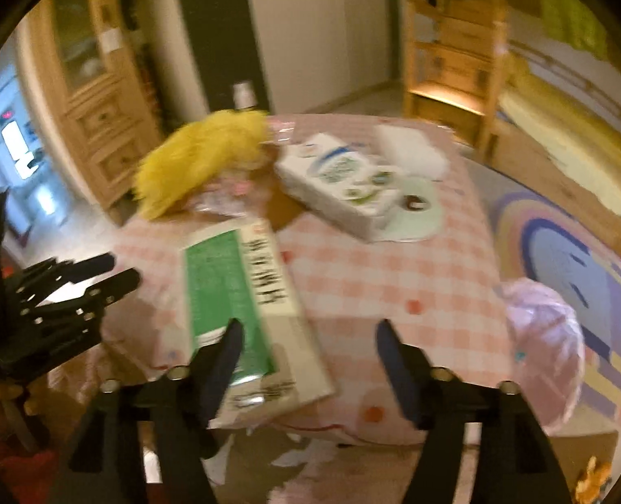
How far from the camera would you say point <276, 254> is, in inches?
7.6

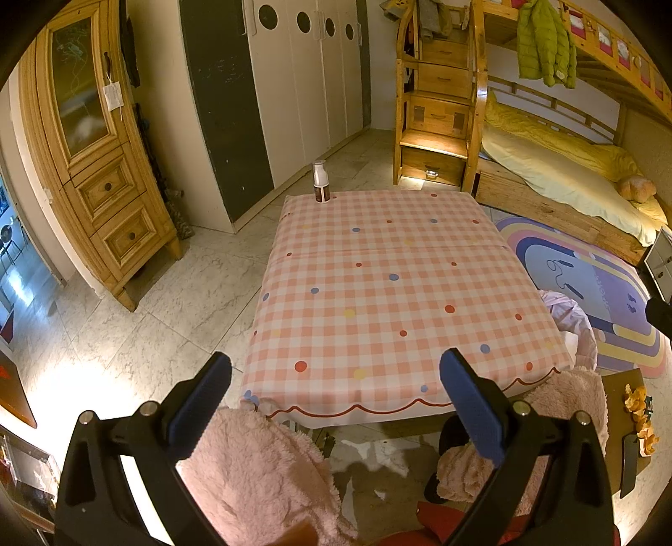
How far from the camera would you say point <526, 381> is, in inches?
10.2

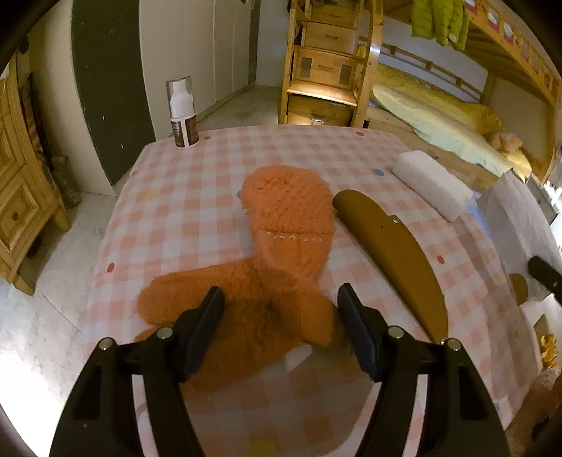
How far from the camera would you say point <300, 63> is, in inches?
43.7

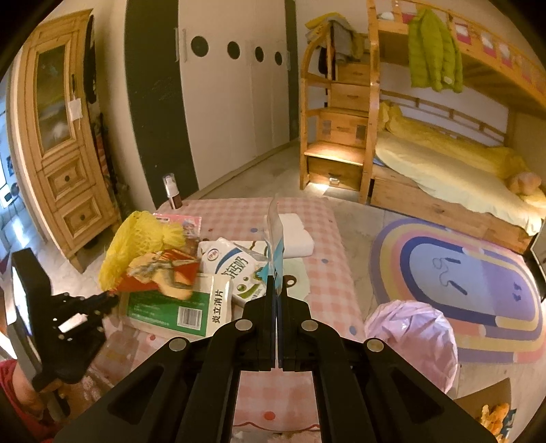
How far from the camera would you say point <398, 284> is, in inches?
30.7

